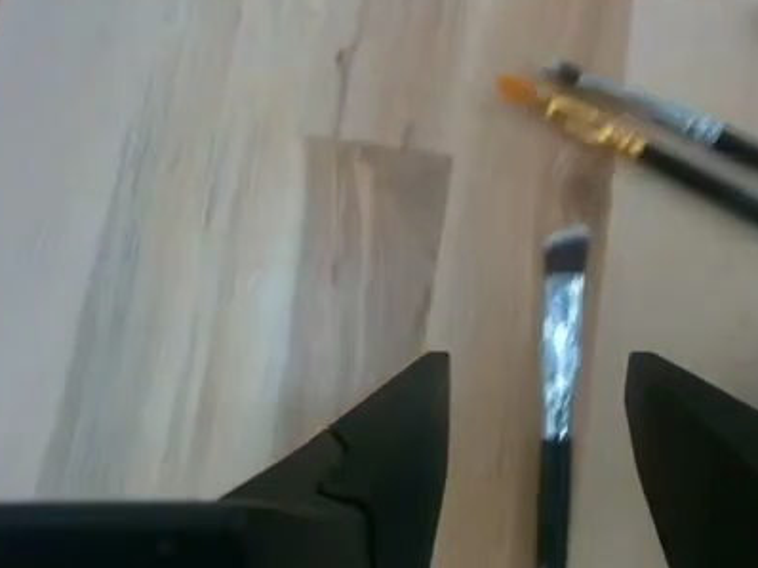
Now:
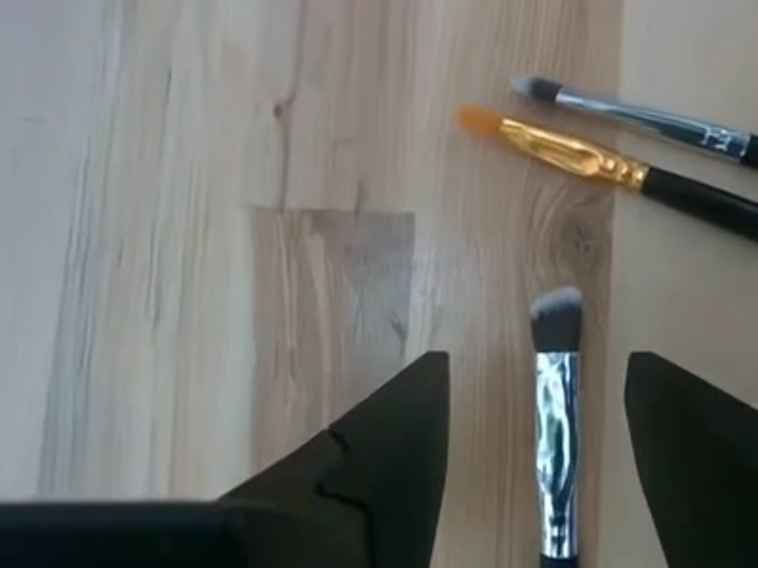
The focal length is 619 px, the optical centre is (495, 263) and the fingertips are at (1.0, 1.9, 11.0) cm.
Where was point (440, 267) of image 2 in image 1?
[471, 202]
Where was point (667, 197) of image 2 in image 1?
[656, 166]
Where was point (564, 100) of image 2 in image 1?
[585, 82]
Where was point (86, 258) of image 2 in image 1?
[143, 159]
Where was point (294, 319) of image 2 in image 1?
[339, 233]
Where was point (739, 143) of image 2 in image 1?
[713, 132]
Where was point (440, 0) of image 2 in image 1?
out of view
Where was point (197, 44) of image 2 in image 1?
out of view
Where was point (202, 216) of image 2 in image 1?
[260, 137]
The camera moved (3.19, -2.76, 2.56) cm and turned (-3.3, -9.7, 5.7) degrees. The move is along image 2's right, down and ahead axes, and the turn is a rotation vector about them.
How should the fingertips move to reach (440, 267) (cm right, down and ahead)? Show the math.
Match in image 1: (471, 202)
Lens distortion: small
Without the rotation = (471, 202) rotated by (3.3, 9.7, -5.7) degrees = (568, 163)
Shift in x = 568 - 440 = 128 px
Pixels from centre = 568 - 495 = 73 px
Depth = (focal length · move right - pixels from centre · move ahead) / shift = (619 · 3.19 - 73 · 2.56) / 128 = (1974.61 - 186.88) / 128 = 1787.73 / 128 = 14.0 cm
Right of the camera = (x - centre x) · depth / focal length = (440 - 495) · 14.0 / 619 = -1.2 cm
Down from the camera = (y - centre y) · depth / focal length = (267 - 263) · 14.0 / 619 = 0.1 cm
Offset = (right, down, depth) - fingertips = (-1.2, 0.1, 14.0) - (1.0, 1.9, 11.0) = (-2.2, -1.8, 3.0) cm
Between the fingers? no
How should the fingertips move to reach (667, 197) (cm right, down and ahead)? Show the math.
Match in image 1: (656, 166)
Lens distortion: small
Without the rotation = (656, 166) rotated by (3.3, 9.7, -5.7) degrees = (763, 100)
Shift in y = 100 - 197 = -97 px
Pixels from centre = 100 - 263 = -163 px
Depth = (focal length · move down - pixels from centre · move ahead) / shift = (619 · (-2.76) - (-163) · 2.56) / (-97) = (-1708.44 - (-417.28)) / (-97) = -1291.16 / (-97) = 13.3 cm
Right of the camera = (x - centre x) · depth / focal length = (667 - 495) · 13.3 / 619 = 3.7 cm
Down from the camera = (y - centre y) · depth / focal length = (197 - 263) · 13.3 / 619 = -1.4 cm
Offset = (right, down, depth) - fingertips = (3.7, -1.4, 13.3) - (1.0, 1.9, 11.0) = (2.7, -3.3, 2.3) cm
Between the fingers? no
